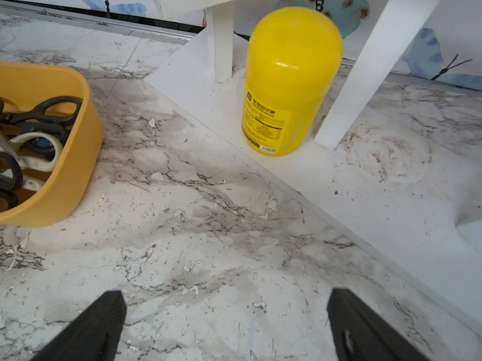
As viewed by the camera, the scissors at pixel (1, 144) sits, relative to the gripper fingers, on the left.
To align with the gripper, the box at pixel (70, 180) must be shifted in the image frame to the right.
